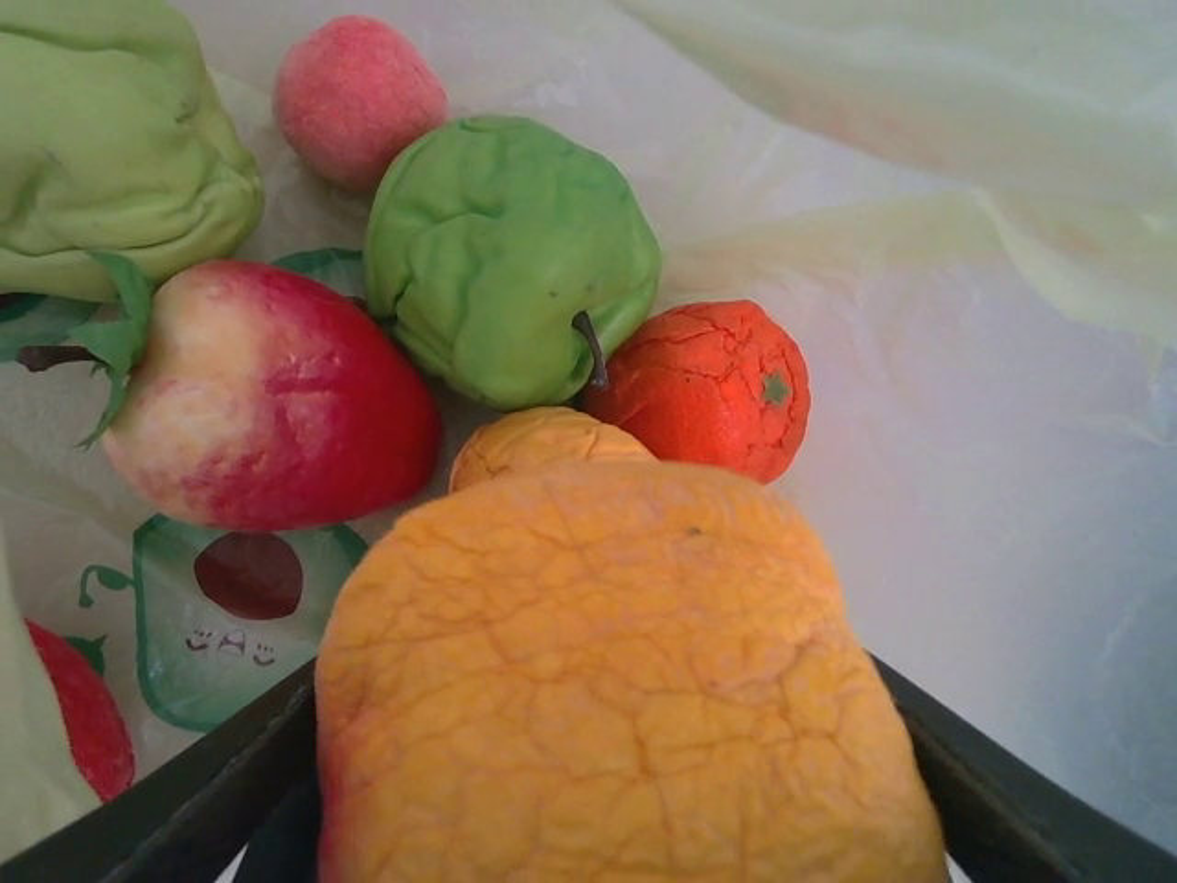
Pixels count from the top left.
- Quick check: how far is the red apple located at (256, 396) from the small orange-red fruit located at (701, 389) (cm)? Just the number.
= 10.5
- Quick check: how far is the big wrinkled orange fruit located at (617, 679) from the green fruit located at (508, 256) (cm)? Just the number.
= 10.9
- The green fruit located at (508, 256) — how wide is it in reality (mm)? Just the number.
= 70
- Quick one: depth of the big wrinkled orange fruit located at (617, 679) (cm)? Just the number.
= 6.7
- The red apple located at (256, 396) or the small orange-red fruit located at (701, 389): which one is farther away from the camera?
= small orange-red fruit
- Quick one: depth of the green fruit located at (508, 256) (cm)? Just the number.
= 15.5
